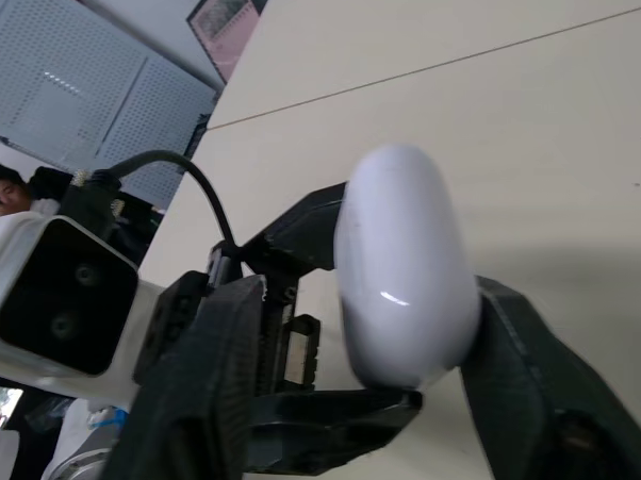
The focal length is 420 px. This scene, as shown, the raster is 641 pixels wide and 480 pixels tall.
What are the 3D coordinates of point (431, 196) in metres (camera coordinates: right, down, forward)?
(0.022, -0.008, 0.081)

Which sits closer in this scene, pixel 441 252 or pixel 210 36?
pixel 441 252

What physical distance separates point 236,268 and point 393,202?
9.2cm

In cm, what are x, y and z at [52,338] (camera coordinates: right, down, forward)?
(-8.2, 3.0, 12.6)

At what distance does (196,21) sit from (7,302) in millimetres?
1135

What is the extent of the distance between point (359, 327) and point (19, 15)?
1.492 m

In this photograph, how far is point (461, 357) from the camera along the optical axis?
7.7 centimetres

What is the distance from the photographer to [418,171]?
8.4cm

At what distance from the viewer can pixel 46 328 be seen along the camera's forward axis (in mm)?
124

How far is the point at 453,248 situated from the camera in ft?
0.252

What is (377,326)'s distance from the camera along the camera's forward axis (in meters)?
0.075

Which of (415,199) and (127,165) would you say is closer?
(415,199)

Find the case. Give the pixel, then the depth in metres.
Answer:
(400,254), 0.076 metres

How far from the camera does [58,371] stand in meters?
0.129

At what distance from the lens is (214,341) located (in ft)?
0.223

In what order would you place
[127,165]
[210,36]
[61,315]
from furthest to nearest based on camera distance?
1. [210,36]
2. [127,165]
3. [61,315]

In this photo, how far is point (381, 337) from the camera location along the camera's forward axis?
7.5cm

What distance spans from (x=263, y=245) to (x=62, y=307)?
6.9 centimetres
